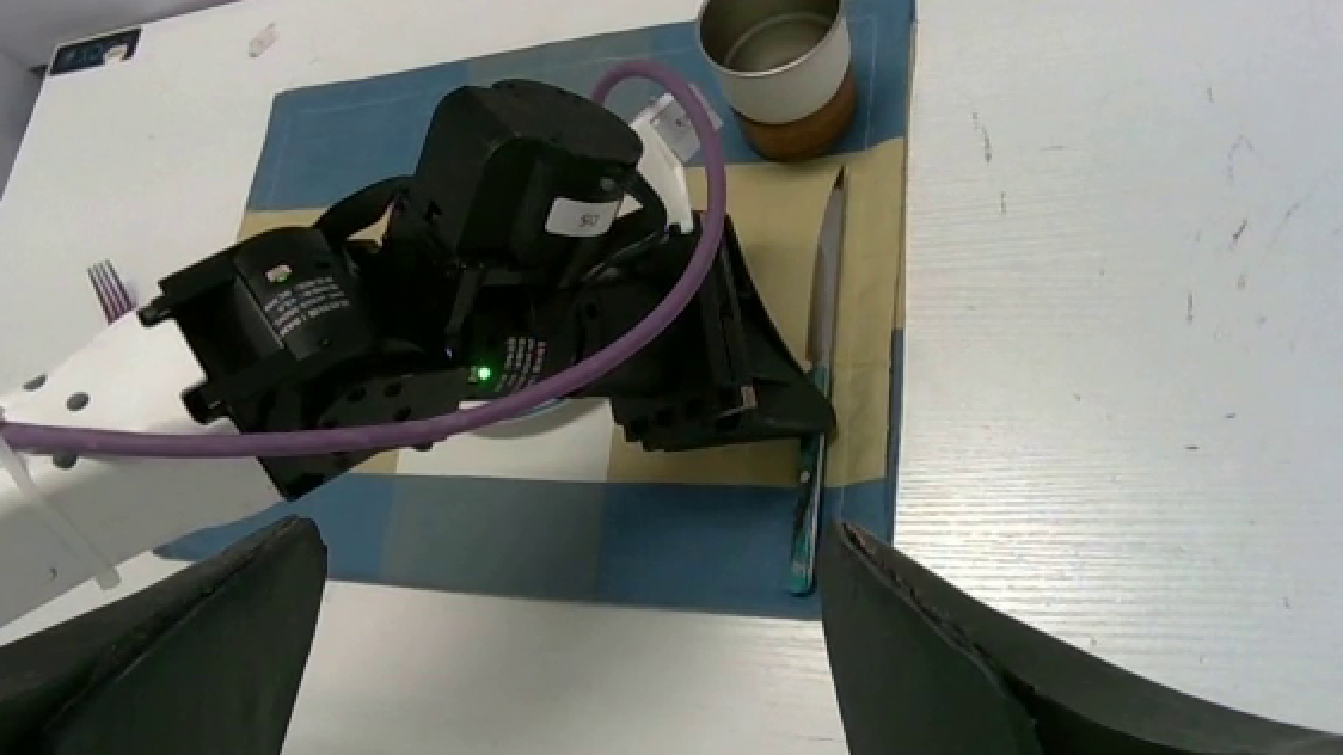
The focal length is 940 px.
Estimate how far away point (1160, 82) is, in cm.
47.3
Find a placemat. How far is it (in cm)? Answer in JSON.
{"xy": [546, 507], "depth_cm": 52.2}
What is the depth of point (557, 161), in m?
0.300
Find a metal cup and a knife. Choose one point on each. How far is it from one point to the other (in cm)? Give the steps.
Metal cup: at (775, 37), depth ≈ 51.7 cm
Knife: at (832, 228), depth ≈ 51.2 cm
Offset in the image plane ≈ 11.2 cm
Depth offset = 51.7 − 51.2 = 0.5 cm
Total distance = √(offset in the image plane² + depth offset²) = √(11.2² + 0.5²) = 11.2 cm
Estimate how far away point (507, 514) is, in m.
0.529
